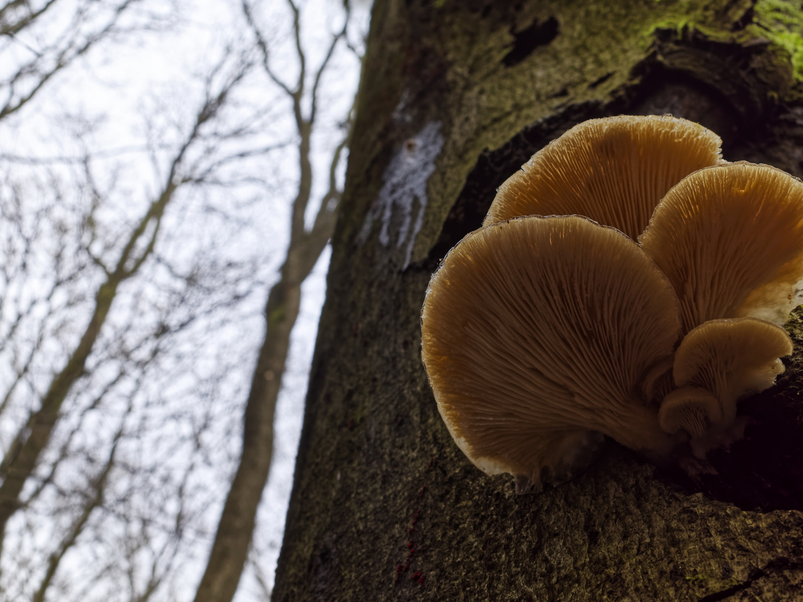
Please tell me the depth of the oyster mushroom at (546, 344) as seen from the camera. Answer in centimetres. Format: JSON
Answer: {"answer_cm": 21.8}
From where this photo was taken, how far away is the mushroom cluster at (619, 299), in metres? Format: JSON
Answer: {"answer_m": 0.207}
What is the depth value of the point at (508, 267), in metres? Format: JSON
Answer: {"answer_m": 0.200}
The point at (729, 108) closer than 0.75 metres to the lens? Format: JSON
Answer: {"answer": true}
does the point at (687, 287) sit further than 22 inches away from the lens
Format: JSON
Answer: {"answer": false}
